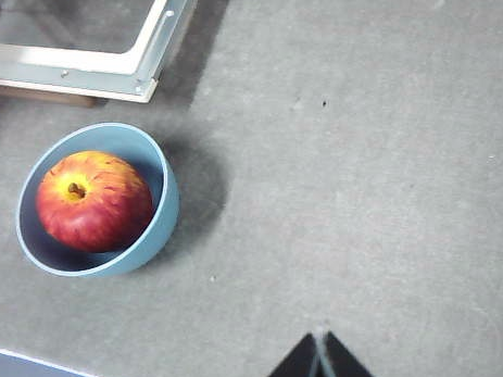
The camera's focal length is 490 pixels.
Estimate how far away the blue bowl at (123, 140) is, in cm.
37.6
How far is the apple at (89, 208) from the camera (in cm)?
34.3
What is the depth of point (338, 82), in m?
0.41
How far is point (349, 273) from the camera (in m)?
0.35
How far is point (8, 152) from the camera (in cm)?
46.1
